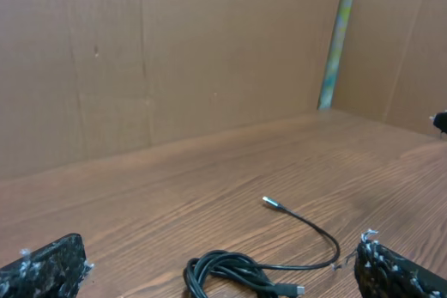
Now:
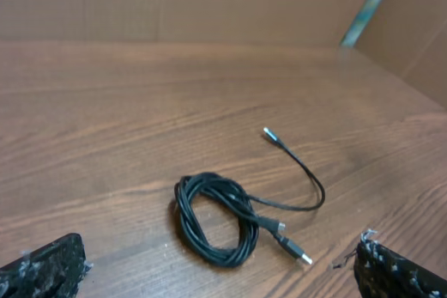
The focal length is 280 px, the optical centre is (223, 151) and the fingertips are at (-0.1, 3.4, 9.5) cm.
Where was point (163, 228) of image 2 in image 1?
out of view
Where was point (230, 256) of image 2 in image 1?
out of view
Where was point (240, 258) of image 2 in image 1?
out of view
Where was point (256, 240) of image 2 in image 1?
out of view
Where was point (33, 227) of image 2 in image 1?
out of view
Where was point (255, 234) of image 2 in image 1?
out of view
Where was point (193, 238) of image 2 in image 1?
out of view
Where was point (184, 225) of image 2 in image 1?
out of view
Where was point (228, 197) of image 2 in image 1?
[240, 272]
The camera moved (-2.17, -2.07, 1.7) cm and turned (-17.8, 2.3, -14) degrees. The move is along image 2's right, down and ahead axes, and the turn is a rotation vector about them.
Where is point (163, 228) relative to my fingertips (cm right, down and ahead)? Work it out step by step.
Same point in image 1: out of view, so can't triangulate
Depth by eye ≈ 30.8 cm
Right of the camera = (x - centre x) * depth / focal length = (163 - 223) * 30.8 / 280 = -6.6 cm
Down from the camera = (y - centre y) * depth / focal length = (228 - 151) * 30.8 / 280 = 8.5 cm
Offset = (right, down, depth) - fingertips = (-6.6, 8.5, 30.8) - (-0.1, 3.4, 9.5) = (-6.5, 5.1, 21.3) cm
Would closing now pinch that exact spot? no
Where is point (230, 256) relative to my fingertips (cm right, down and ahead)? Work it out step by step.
Same point in image 1: out of view, so can't triangulate
Depth by eye ≈ 28.6 cm
Right of the camera = (x - centre x) * depth / focal length = (230 - 223) * 28.6 / 280 = 0.7 cm
Down from the camera = (y - centre y) * depth / focal length = (256 - 151) * 28.6 / 280 = 10.7 cm
Offset = (right, down, depth) - fingertips = (0.7, 10.7, 28.6) - (-0.1, 3.4, 9.5) = (0.8, 7.3, 19.1) cm
Would closing now pinch that exact spot? no
